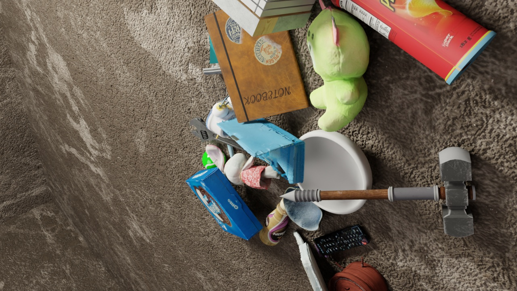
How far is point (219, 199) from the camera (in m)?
0.988
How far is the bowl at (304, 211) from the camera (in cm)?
84.4
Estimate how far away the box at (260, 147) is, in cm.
78.2
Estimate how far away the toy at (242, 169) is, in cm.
92.7
